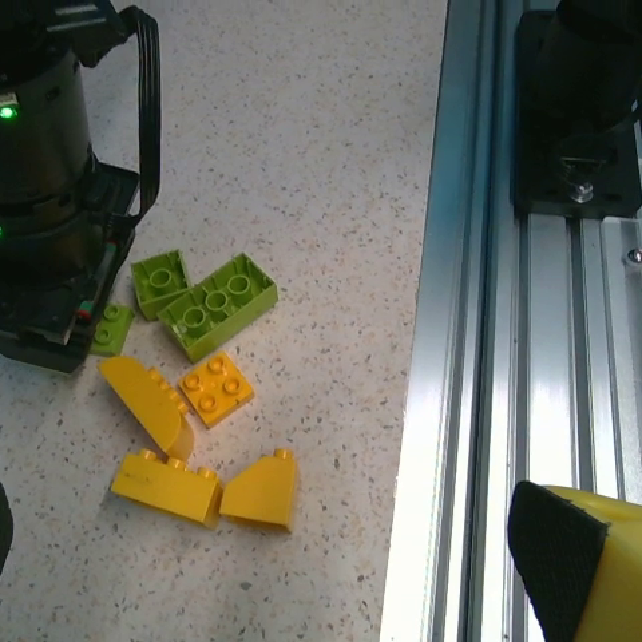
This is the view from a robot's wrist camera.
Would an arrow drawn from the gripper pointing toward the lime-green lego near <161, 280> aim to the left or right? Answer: Left.
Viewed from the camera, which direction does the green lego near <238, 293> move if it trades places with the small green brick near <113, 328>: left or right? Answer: Left.
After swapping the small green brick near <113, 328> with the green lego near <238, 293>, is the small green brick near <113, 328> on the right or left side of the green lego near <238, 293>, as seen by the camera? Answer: Right.
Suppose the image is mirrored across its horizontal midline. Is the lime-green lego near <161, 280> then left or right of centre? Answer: Left.
